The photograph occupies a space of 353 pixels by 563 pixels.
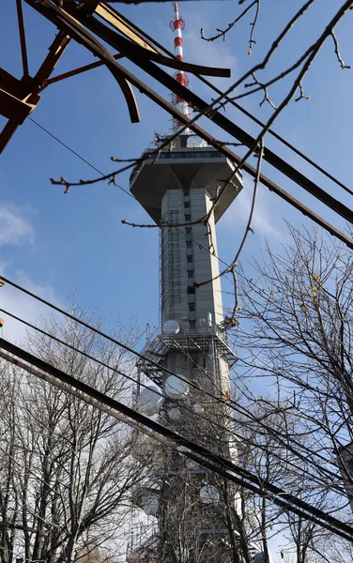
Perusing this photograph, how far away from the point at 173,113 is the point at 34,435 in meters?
11.2

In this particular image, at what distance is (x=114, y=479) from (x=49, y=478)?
160 cm

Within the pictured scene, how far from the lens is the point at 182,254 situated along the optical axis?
152 ft

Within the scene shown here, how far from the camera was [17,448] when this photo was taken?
488 inches

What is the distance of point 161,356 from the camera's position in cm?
4238

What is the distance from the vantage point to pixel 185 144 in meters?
56.7

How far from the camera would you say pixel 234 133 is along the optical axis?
11.4 ft

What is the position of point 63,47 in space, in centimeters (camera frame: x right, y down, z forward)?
(-118, -245, 503)

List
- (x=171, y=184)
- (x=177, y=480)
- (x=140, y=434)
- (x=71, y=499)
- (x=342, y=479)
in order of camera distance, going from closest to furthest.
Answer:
(x=342, y=479)
(x=71, y=499)
(x=140, y=434)
(x=177, y=480)
(x=171, y=184)

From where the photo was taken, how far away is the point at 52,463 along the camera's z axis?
1205 cm

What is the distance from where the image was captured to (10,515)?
12.9 metres

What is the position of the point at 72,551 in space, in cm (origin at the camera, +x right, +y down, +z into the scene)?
(-229, 597, 1064)

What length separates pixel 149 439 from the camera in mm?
13875

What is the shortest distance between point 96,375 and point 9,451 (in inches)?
114

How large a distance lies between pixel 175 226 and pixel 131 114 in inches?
101

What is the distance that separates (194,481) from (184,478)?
230 centimetres

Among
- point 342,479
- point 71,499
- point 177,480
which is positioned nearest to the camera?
point 342,479

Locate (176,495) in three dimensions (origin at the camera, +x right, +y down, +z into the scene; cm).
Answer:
(-2, 979, 2195)

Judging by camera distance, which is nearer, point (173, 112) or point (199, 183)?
point (173, 112)

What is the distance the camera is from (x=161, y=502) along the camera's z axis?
22203mm

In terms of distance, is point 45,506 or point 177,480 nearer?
point 45,506

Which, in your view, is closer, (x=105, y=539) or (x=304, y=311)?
(x=304, y=311)

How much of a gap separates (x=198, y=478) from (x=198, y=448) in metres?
16.6
